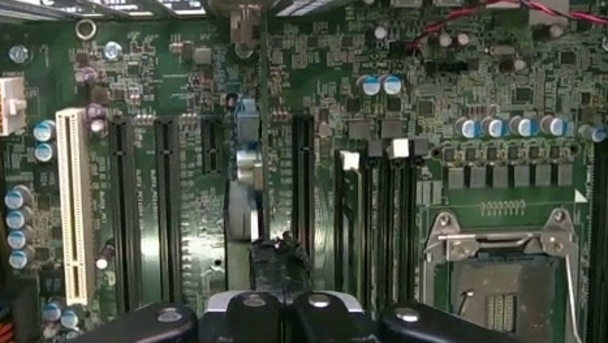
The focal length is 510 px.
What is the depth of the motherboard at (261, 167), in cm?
23.8
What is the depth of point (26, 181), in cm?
23.2
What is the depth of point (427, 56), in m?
0.233
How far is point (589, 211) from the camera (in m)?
0.244
